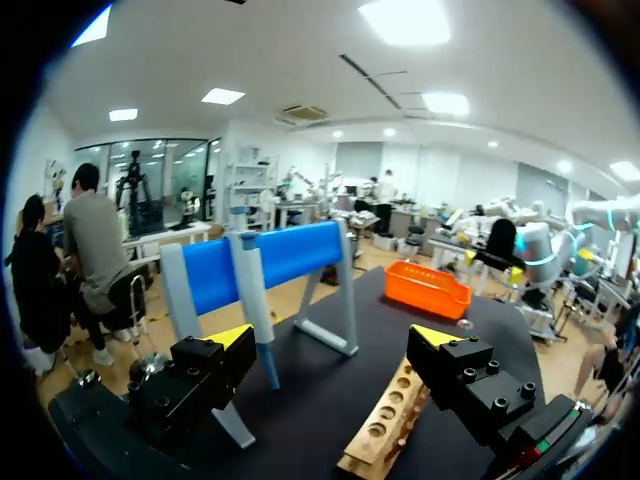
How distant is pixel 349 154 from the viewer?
5811 mm

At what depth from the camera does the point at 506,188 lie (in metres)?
3.55

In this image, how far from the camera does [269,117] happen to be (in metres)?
3.89

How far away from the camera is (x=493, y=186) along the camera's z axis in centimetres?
374.4

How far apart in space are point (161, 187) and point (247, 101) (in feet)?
9.95

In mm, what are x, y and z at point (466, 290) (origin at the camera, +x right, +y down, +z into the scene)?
(461, 136, 607)

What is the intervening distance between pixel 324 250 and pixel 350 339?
201mm

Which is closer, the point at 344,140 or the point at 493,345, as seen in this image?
the point at 493,345

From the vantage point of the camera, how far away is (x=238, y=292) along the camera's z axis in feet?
0.69

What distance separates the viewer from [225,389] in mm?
68

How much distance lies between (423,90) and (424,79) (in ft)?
1.08

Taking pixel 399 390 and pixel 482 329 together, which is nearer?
pixel 399 390

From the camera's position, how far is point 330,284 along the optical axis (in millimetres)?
2396

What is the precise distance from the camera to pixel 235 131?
12.427ft

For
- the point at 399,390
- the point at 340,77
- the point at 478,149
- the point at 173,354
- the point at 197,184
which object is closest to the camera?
the point at 173,354

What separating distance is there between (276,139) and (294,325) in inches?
204.53

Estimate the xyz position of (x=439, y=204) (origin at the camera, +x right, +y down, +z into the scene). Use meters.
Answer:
(2.667, -1.126, 4.644)

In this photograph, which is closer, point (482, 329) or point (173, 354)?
point (173, 354)

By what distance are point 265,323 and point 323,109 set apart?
4.25 m

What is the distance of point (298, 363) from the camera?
0.38 metres

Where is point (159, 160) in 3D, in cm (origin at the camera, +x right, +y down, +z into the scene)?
(-416.2, -219.1, 356.1)

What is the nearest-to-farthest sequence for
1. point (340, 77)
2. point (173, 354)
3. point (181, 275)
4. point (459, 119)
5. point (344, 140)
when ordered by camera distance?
point (173, 354) < point (181, 275) < point (340, 77) < point (459, 119) < point (344, 140)

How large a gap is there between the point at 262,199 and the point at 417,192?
12.611 feet
